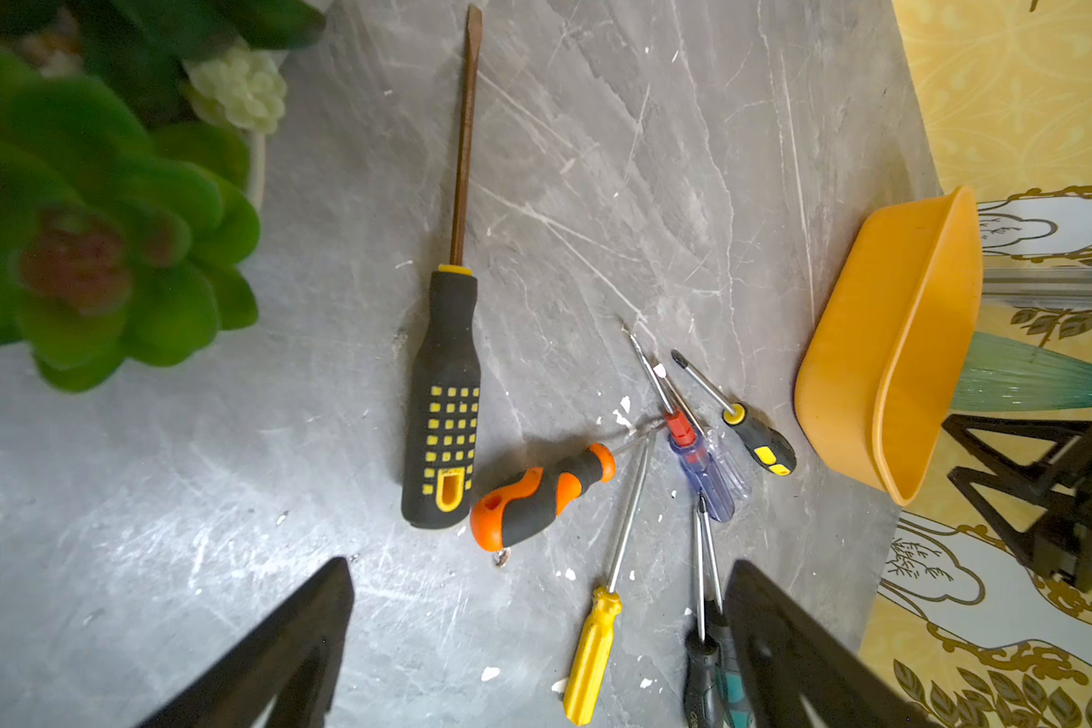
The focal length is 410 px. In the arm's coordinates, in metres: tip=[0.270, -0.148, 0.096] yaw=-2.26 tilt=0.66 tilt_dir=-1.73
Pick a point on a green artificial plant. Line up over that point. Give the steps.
Green artificial plant: pixel (82, 236)
Spot straight below the gripper: (431, 473)
Gap right in the picture ≈ -0.073 m
Gap up in the picture ≈ 0.072 m
Picture right, in the arm's axes = (cos(yaw), sin(yaw)) = (cos(-2.26), sin(-2.26)) = (-0.636, -0.772)
Picture up, in the arm's axes = (-sin(yaw), cos(yaw)) = (0.772, -0.636)
Move = gap right * picture right + gap up * picture up = -0.073 * (-0.636, -0.772) + 0.072 * (0.772, -0.636) = (0.102, 0.011) m
New position = tip + move = (0.270, -0.148) + (0.102, 0.011) = (0.372, -0.137) m
Length of the move = sqrt(0.102^2 + 0.011^2) = 0.103 m
Lined up before moving (within 0.02 m)? 0.103 >= 0.02, so no
